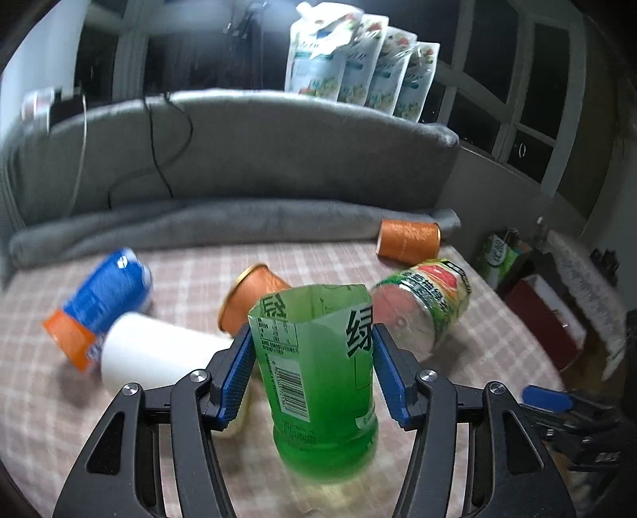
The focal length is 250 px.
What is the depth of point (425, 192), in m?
0.424
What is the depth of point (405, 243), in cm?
31.6
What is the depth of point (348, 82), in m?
0.363
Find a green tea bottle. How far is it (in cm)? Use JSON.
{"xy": [310, 333], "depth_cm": 8.8}
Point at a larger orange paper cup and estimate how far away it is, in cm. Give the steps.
Pixel: (257, 281)
Edges: (217, 323), (273, 273)
Size in pixels = √((273 − 217)² + (323 − 273)²) = 75 px
True size ≈ 6.1 cm
Distance from the camera = focal length × true size ÷ size in pixels = 250 × 6.1 ÷ 75 = 20.3 cm
